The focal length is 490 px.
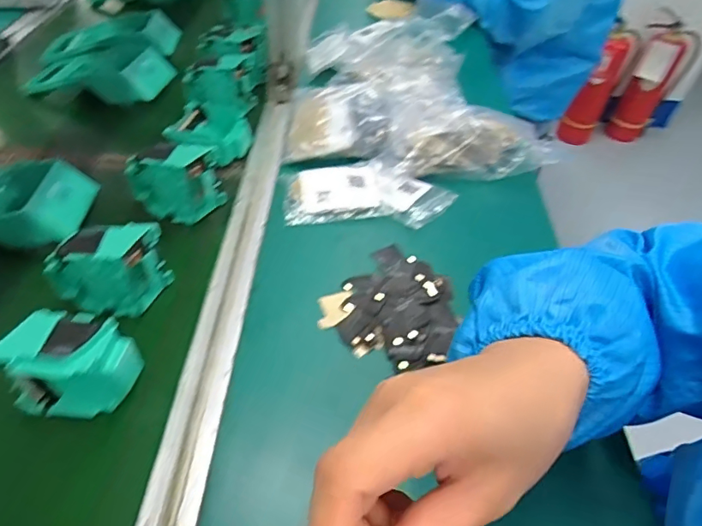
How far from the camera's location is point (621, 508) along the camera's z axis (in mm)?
345

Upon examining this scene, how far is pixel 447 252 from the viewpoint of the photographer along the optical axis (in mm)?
635

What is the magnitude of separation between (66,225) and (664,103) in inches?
91.27

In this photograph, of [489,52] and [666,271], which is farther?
[489,52]

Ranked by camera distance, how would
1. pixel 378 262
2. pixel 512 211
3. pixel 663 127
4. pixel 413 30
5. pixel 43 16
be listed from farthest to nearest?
pixel 663 127 > pixel 43 16 > pixel 413 30 > pixel 512 211 > pixel 378 262

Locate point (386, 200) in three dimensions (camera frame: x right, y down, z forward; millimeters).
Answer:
(37, -68, 523)

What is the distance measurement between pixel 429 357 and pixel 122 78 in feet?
1.654

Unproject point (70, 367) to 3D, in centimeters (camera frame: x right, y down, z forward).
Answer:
(-17.9, 6.7, 31.2)

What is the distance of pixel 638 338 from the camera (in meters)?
0.243

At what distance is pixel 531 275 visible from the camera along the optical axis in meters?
0.277

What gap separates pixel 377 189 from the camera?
52.7 cm

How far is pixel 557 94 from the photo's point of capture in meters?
1.054

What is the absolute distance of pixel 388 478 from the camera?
16.1 centimetres

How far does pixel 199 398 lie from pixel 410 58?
557mm

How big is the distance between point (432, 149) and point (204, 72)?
11.30 inches

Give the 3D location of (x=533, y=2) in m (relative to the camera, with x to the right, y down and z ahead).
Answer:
(0.309, -0.441, 0.824)

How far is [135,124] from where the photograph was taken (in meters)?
0.634

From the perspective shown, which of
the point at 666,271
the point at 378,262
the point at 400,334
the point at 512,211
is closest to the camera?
the point at 666,271

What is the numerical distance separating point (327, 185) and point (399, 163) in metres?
0.089

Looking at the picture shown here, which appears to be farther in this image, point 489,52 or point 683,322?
point 489,52

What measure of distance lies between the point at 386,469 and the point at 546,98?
3.489 feet

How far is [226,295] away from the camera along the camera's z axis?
435mm
